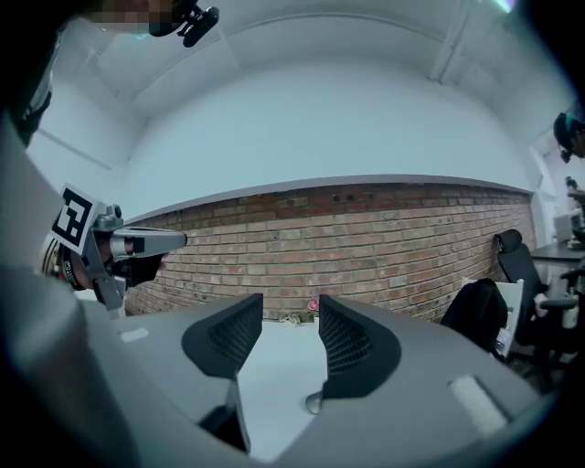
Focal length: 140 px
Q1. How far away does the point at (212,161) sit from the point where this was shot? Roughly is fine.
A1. Approx. 70 cm

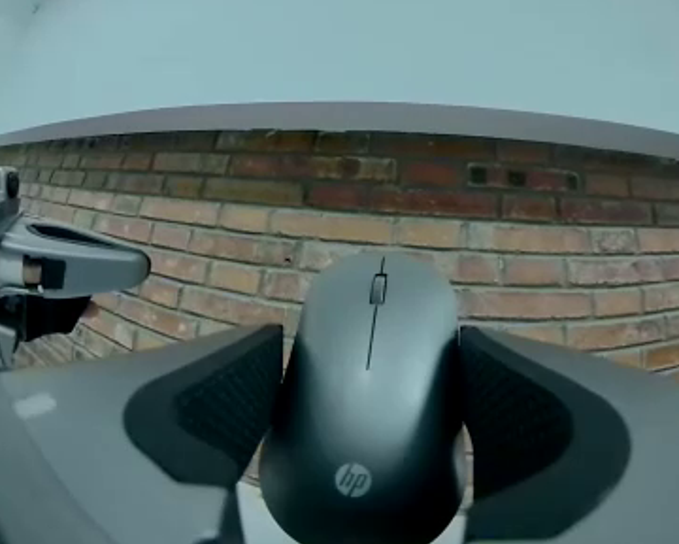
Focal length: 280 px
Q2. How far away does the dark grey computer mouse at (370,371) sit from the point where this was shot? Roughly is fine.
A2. Approx. 8 cm

